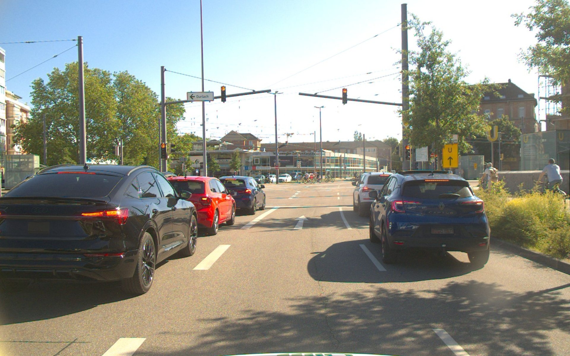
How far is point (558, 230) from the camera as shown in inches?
344

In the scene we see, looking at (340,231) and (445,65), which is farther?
(445,65)

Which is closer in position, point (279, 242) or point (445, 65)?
point (279, 242)

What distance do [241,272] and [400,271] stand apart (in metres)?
2.56

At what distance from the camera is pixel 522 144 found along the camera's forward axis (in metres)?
38.7

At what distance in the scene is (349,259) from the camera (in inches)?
344

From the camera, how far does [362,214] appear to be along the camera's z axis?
60.3 ft

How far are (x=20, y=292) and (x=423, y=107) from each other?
15.3 m

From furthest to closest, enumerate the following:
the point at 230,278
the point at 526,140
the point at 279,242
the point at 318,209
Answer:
1. the point at 526,140
2. the point at 318,209
3. the point at 279,242
4. the point at 230,278

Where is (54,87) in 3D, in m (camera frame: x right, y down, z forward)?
(-38.74, -13.77, 78.80)

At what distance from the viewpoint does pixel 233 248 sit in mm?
10116

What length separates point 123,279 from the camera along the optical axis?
5.57 metres

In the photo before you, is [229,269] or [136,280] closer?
[136,280]

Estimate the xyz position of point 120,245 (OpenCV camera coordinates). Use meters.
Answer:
(-1.94, 0.77, 5.49)

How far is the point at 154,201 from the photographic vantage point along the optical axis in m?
6.64

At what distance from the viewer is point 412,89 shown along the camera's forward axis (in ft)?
60.9

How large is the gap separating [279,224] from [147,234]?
8.72 m

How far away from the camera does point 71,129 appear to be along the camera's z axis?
79.0 m

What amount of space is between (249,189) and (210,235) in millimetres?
6397

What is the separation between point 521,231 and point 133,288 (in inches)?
326

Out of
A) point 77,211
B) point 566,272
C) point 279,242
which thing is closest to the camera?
point 77,211

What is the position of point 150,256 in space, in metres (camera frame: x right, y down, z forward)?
(-1.85, 1.03, 6.38)

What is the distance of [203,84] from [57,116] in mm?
55765
